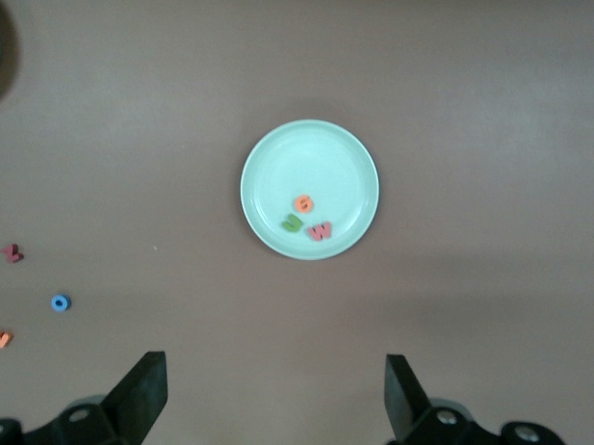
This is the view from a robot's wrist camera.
Euclidean distance the green plate near (282, 158) to the surface at (140, 226)	24cm
depth at the surface at (275, 263)	58cm
lens-to-green plate near (282, 158) distance	55cm
the surface at (582, 133) → the surface at (481, 372) length	40cm
the surface at (140, 226) depth	57cm
point-to-point distance the surface at (501, 285)–the surface at (275, 263)	36cm
the surface at (162, 60) camera range	53cm
